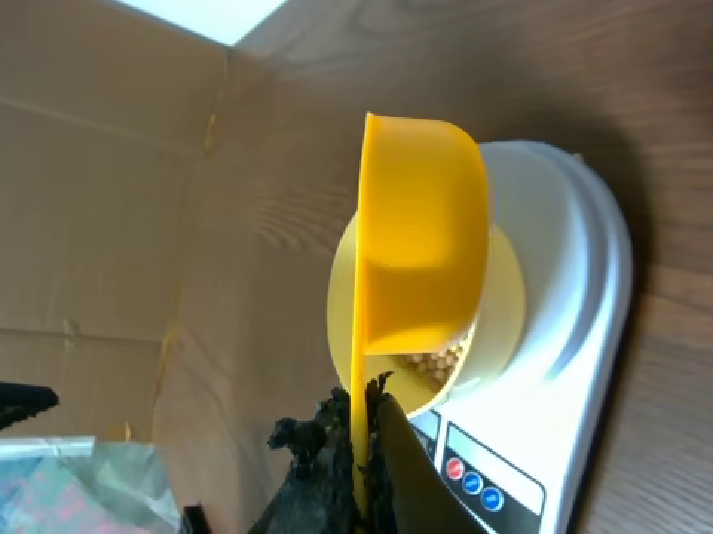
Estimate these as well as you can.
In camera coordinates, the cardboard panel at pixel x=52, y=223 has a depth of 834 millimeters.
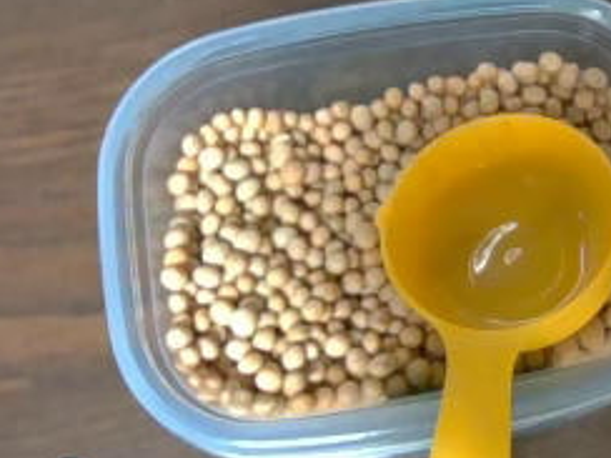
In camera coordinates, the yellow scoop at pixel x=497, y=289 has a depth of 223 millimeters.
